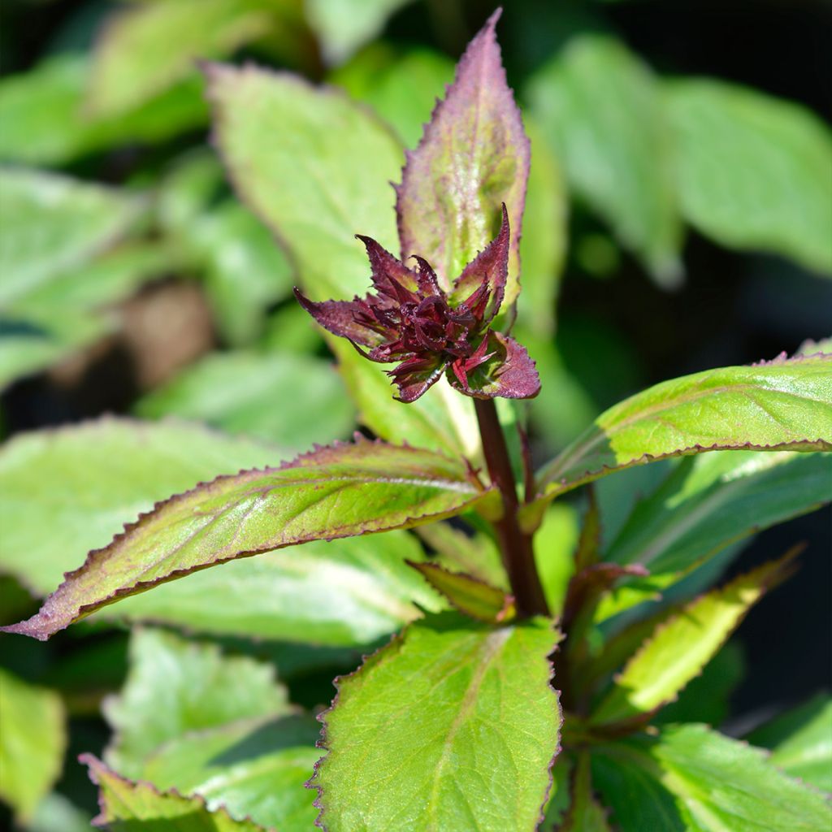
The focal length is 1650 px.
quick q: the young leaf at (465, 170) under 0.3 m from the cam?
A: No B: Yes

B

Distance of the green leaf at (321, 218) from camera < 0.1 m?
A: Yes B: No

B

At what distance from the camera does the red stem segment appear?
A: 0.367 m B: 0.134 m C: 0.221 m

C

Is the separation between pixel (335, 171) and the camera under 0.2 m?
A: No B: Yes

A

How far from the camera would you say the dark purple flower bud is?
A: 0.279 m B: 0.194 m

B

